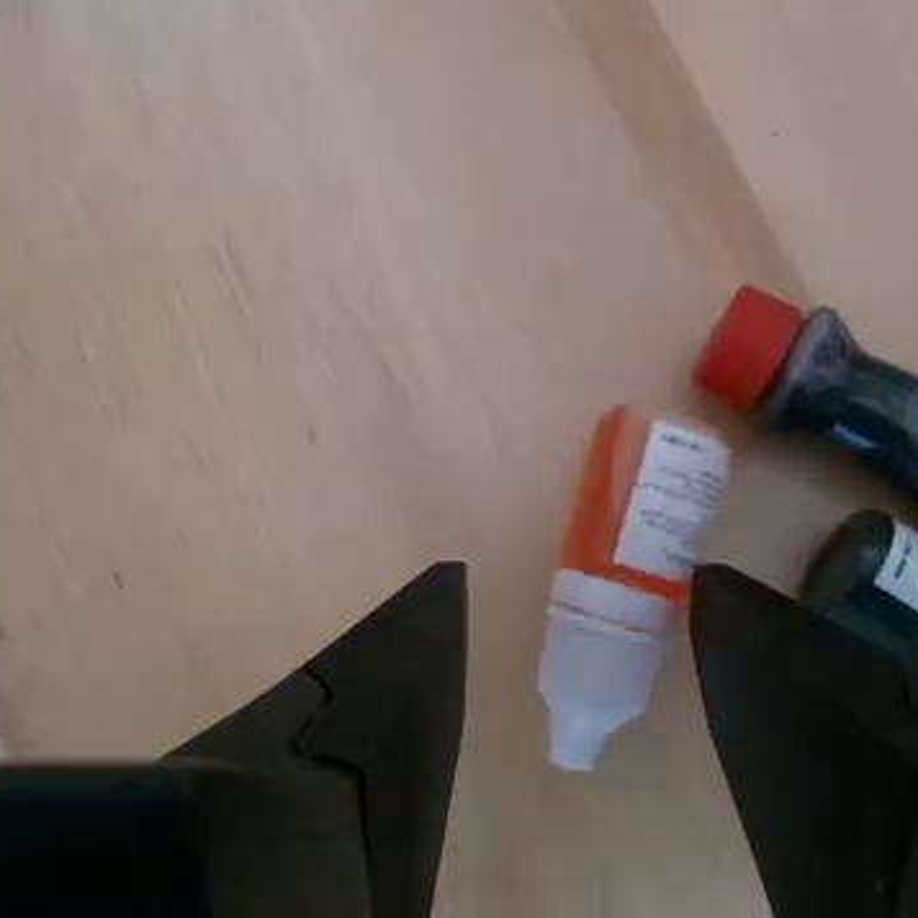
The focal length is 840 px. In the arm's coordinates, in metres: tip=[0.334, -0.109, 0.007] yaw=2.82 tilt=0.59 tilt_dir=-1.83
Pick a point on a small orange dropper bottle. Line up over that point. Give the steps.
Small orange dropper bottle: at (626, 572)
Spot straight below the gripper: (585, 607)
Gap right in the picture ≈ 0.005 m
Gap up in the picture ≈ 0.004 m
Picture right, in the arm's axes = (cos(yaw), sin(yaw)) = (cos(2.82), sin(2.82)) = (-0.949, 0.316)
Picture up, in the arm's axes = (-sin(yaw), cos(yaw)) = (-0.316, -0.949)
Move = gap right * picture right + gap up * picture up = 0.005 * (-0.949, 0.316) + 0.004 * (-0.316, -0.949) = (-0.006, -0.002) m
New position = tip + move = (0.334, -0.109) + (-0.006, -0.002) = (0.328, -0.111) m
Distance to move = sqrt((-0.006)^2 + (-0.002)^2) = 0.006 m
Already lined up (within 0.02 m)? 0.006 < 0.02, so yes
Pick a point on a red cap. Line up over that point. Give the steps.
Red cap: at (749, 348)
Spot straight below the gripper: (585, 607)
Gap right in the picture ≈ 0.022 m
Gap up in the picture ≈ 0.034 m
Picture right, in the arm's axes = (cos(yaw), sin(yaw)) = (cos(2.82), sin(2.82)) = (-0.949, 0.316)
Picture up, in the arm's axes = (-sin(yaw), cos(yaw)) = (-0.316, -0.949)
Move = gap right * picture right + gap up * picture up = 0.022 * (-0.949, 0.316) + 0.034 * (-0.316, -0.949) = (-0.032, -0.025) m
New position = tip + move = (0.334, -0.109) + (-0.032, -0.025) = (0.302, -0.134) m
Distance to move = sqrt((-0.032)^2 + (-0.025)^2) = 0.041 m
Already lined up (within 0.02 m)? 0.041 >= 0.02, so no
